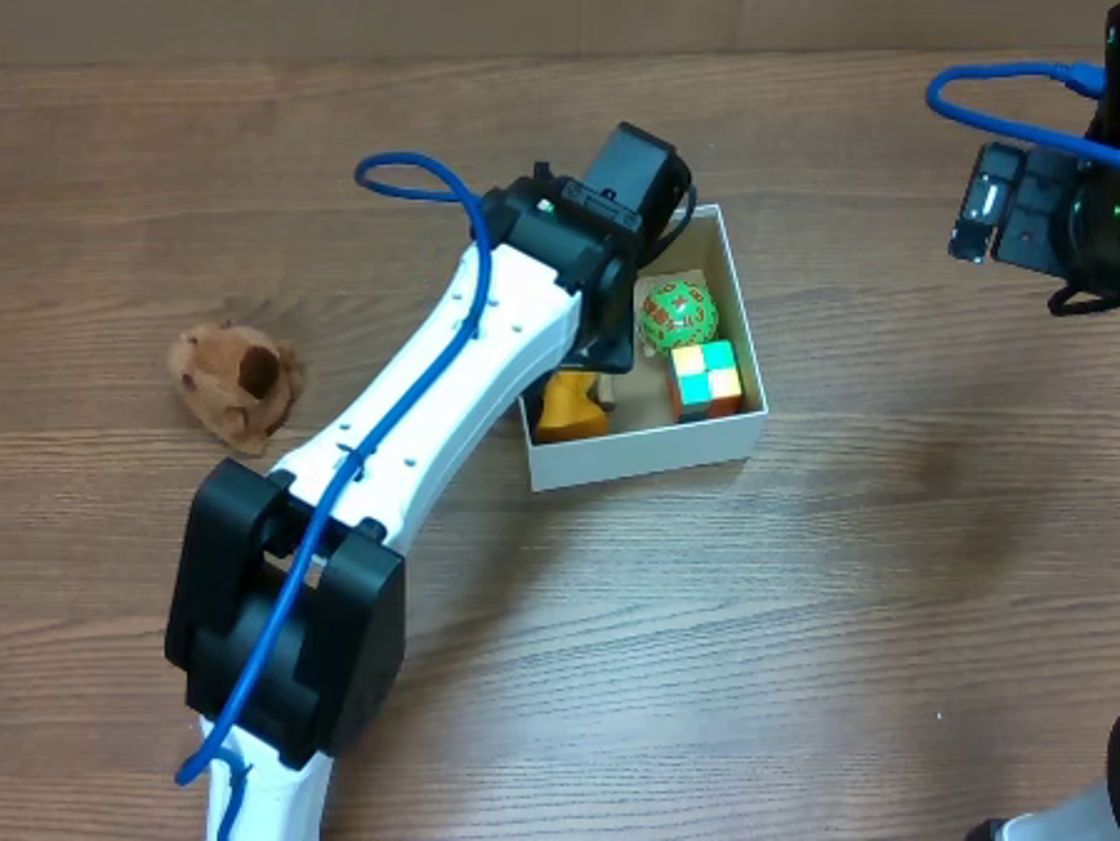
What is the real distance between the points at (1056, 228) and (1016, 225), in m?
0.023
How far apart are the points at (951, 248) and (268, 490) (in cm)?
42.2
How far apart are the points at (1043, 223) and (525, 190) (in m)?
0.293
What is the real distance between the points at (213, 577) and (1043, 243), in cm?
47.7
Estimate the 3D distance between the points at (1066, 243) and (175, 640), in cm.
49.7
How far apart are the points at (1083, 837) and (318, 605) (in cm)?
40.7
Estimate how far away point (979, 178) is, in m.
0.660
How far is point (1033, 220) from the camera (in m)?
0.640
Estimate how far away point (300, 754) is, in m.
0.515
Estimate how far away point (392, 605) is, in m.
0.483
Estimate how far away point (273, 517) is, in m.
0.507
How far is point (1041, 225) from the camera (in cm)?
64.0
